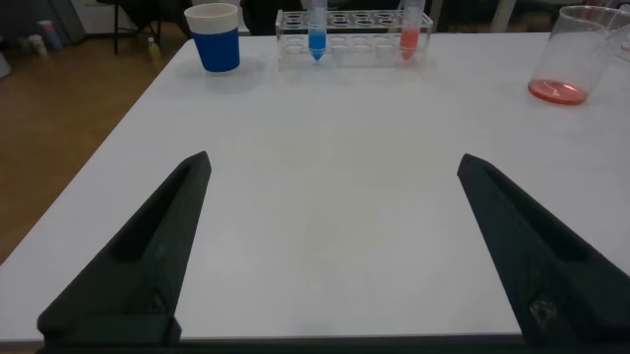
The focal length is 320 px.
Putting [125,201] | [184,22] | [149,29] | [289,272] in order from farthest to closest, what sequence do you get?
[149,29] > [184,22] > [125,201] > [289,272]

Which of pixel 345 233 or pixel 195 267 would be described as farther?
pixel 345 233

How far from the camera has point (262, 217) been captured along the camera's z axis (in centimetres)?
28.8

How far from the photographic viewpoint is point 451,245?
264 millimetres

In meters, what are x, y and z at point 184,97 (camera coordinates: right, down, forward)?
(-0.179, -0.112, 0.452)

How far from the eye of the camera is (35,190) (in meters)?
1.35

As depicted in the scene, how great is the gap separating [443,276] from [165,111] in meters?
0.39

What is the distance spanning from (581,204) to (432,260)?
0.552 ft

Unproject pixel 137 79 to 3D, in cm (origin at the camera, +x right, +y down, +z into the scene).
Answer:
(-116.2, -65.4, 212.7)

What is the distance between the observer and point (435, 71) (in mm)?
509

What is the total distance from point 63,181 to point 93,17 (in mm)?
1977

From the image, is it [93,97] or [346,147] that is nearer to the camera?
[346,147]

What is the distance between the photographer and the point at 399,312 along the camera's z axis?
224 mm

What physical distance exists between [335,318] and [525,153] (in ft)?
0.94

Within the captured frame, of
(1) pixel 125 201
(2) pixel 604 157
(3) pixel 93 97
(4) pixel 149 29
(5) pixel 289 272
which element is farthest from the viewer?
(4) pixel 149 29

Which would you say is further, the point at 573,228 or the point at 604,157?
the point at 604,157

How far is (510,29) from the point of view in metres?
2.81

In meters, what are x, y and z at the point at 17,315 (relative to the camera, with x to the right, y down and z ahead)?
(-0.209, 0.099, 0.225)

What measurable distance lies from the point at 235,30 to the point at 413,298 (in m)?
0.43

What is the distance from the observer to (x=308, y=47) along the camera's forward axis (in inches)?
20.14

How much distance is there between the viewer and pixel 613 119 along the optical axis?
40.1cm

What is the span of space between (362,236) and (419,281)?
5.7 cm

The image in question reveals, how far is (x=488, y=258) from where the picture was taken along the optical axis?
25.4 centimetres
